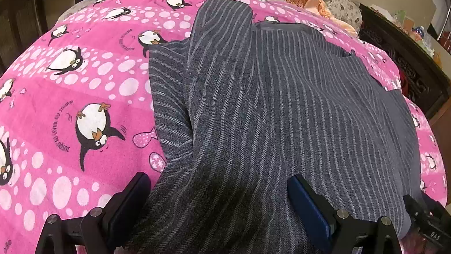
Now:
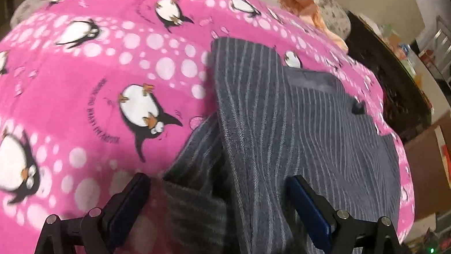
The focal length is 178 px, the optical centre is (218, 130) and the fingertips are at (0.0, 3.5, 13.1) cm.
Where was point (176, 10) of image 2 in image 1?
[180, 0]
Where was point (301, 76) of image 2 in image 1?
[271, 24]
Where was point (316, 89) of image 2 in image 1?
[288, 30]
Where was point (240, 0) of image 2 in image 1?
out of view
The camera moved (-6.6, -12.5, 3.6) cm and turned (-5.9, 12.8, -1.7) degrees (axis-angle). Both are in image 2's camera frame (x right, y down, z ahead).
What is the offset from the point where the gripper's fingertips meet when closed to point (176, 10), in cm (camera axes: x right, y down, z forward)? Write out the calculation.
Same point in image 1: (180, 0)
Lens distortion: too large to triangulate
Estimated depth: about 17.9 cm
Right of the camera: about -5.3 cm
Down from the camera: about -14.8 cm
From the fingertips = (right, down, depth) - fingertips = (-5.3, -14.8, 17.9) - (0.0, 3.5, 13.1) = (-5.3, -18.3, 4.8) cm
Between the fingers? no
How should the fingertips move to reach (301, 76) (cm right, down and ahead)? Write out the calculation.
Same point in image 1: (271, 24)
Lens distortion: too large to triangulate
Estimated depth: about 20.3 cm
Right of the camera: about 10.5 cm
Down from the camera: about -6.9 cm
From the fingertips = (right, down, depth) - fingertips = (10.5, -6.9, 20.3) - (0.0, 3.5, 13.1) = (10.5, -10.4, 7.2) cm
Between the fingers? no
